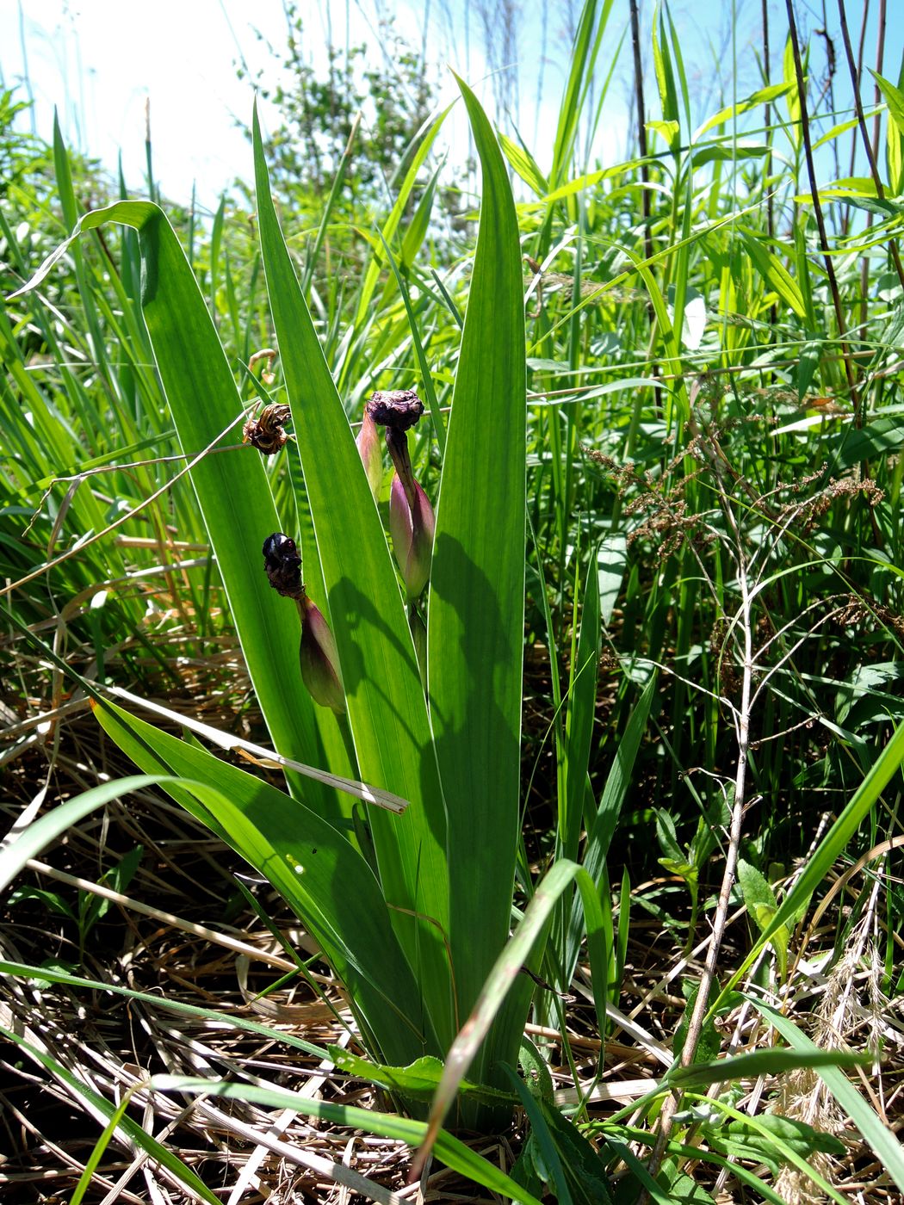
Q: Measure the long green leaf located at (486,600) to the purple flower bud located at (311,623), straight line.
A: 6.2 centimetres
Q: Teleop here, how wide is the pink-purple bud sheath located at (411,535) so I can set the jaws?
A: 1.4 centimetres
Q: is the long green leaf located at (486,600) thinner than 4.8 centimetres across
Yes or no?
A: Yes
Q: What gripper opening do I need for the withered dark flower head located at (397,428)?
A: 2.0 centimetres
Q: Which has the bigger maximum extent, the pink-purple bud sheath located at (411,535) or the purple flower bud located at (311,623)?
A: The purple flower bud
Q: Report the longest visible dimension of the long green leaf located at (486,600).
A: 33.7 centimetres
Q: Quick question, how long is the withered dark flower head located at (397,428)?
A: 4.1 centimetres
